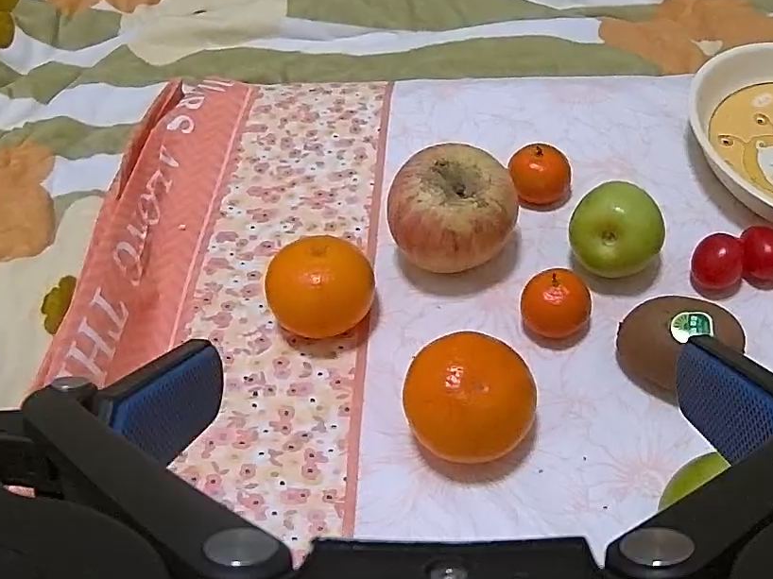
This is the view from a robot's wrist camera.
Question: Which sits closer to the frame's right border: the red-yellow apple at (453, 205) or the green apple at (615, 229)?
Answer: The green apple

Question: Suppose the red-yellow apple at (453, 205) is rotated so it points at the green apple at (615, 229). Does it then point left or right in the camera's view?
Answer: Right

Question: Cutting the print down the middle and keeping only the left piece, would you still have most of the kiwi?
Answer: No

